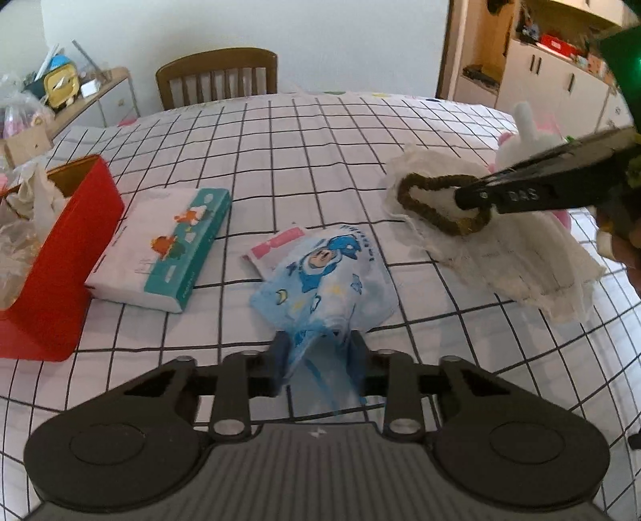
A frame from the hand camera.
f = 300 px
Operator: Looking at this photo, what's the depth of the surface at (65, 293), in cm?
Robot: approx. 15.4 cm
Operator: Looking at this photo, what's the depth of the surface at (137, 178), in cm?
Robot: approx. 29.3 cm
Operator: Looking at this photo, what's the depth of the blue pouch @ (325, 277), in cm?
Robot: approx. 14.5 cm
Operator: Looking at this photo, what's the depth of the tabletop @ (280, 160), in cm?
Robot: approx. 30.5 cm
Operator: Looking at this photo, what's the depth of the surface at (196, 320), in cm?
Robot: approx. 17.7 cm
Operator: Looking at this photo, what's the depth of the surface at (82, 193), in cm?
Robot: approx. 18.3 cm
